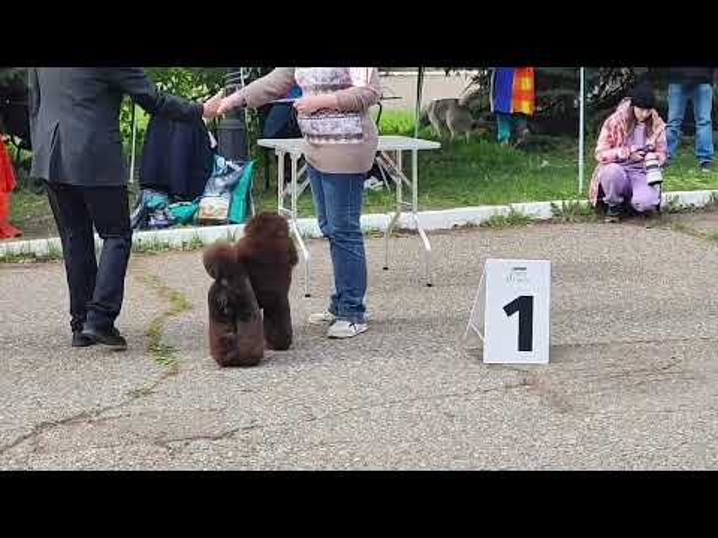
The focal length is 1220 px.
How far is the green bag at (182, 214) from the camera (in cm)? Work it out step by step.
Endpoints: (167, 209), (197, 209)
Physical size: about 23.8 cm
Size in pixels = 197 - 167 = 30 px
Distance = focal length * physical size / size in pixels = 1220 * 23.8 / 30 = 967.9 cm
